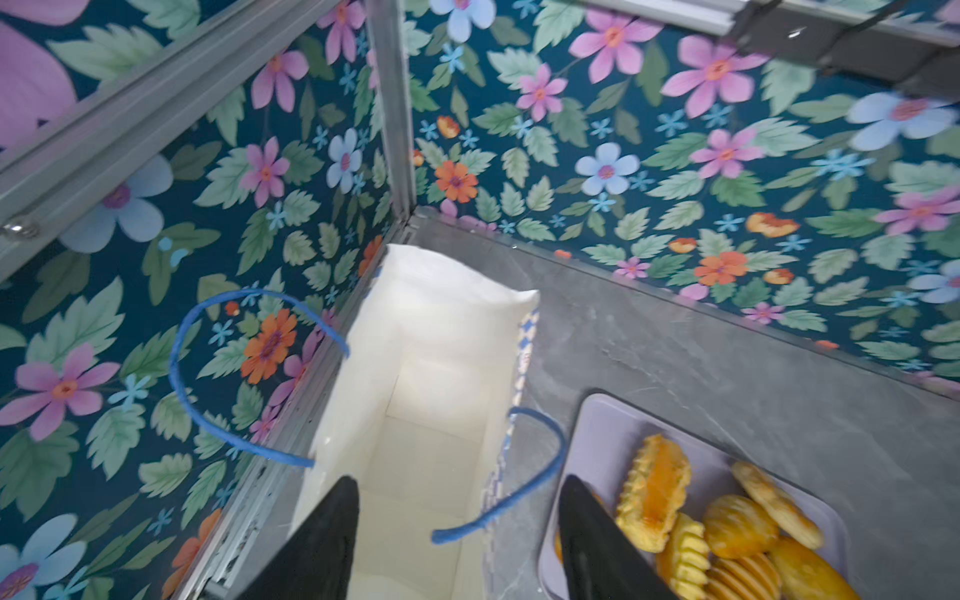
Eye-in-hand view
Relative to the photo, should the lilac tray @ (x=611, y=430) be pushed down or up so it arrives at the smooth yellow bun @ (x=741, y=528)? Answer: down
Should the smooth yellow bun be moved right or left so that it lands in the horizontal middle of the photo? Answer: left
